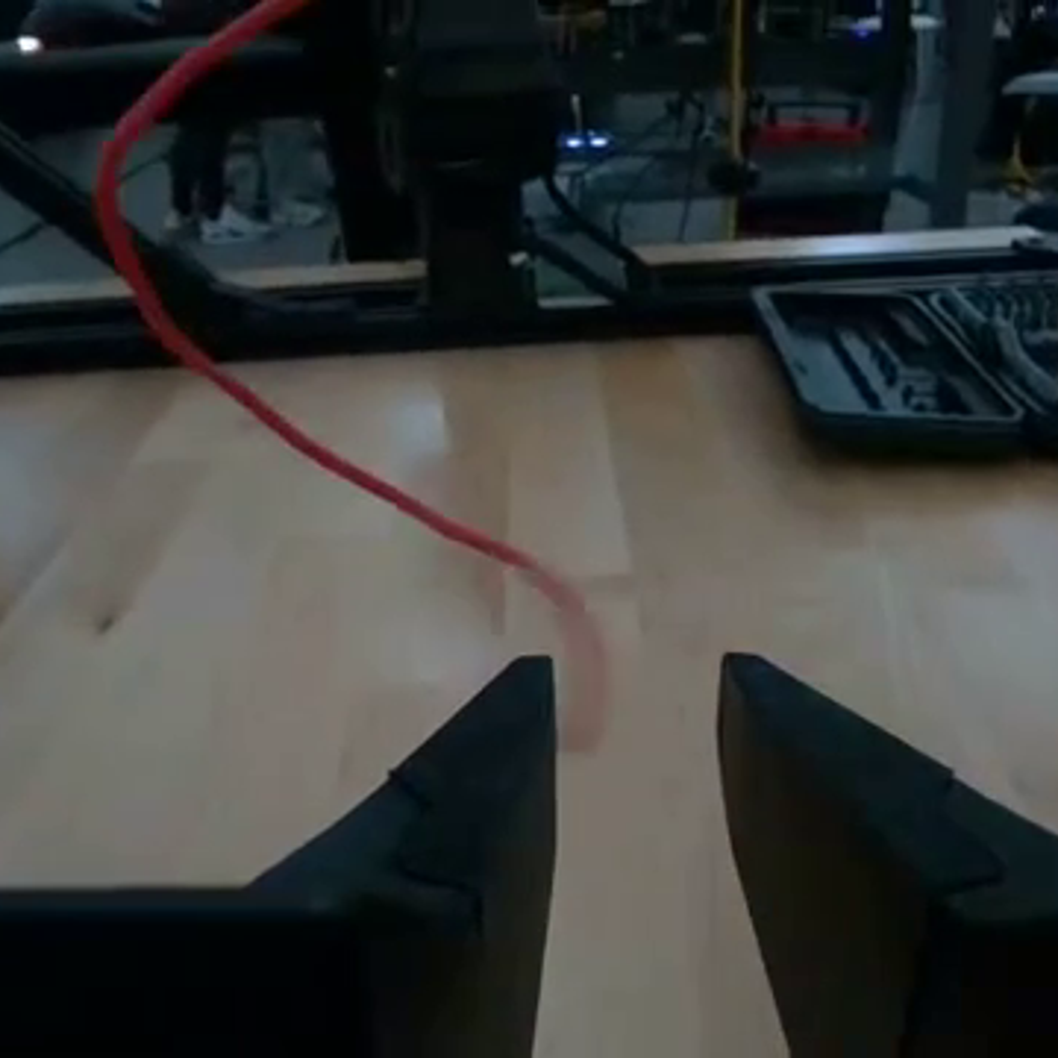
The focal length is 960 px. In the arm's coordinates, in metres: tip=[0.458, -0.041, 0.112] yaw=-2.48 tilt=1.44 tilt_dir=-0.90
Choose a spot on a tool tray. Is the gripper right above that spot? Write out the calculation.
Tool tray: pixel (1003, 360)
Where the gripper would land: below the image
Error right in the image ≈ 0.185 m
Error up in the image ≈ 0.317 m
Image right, in the arm's axes = (cos(yaw), sin(yaw)) = (cos(-2.48), sin(-2.48)) = (-0.789, -0.614)
Image up, in the arm's axes = (-sin(yaw), cos(yaw)) = (0.614, -0.789)
Move = error right × image right + error up × image up = 0.185 × (-0.789, -0.614) + 0.317 × (0.614, -0.789) = (0.049, -0.364) m
Target = tip + move = (0.458, -0.041) + (0.049, -0.364) = (0.507, -0.405) m
Distance to move = √(0.049² + (-0.364)²) = 0.367 m
Lined up (within 0.02 m)? 0.367 ≥ 0.02, so no
